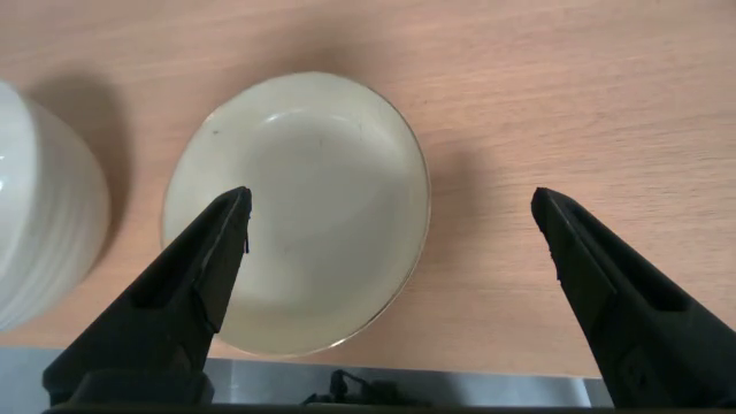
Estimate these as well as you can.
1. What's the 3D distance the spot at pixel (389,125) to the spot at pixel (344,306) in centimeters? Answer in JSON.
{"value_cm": 9.3}
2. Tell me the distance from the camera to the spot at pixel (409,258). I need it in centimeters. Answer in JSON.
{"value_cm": 17.9}
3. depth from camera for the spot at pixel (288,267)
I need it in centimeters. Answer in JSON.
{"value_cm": 20.2}
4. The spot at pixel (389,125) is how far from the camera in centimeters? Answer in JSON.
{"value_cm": 19.2}
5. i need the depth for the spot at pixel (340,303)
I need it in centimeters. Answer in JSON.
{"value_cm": 18.7}
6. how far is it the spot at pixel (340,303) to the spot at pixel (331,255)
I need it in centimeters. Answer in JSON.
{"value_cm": 2.5}
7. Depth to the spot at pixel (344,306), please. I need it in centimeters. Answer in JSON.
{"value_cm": 18.6}
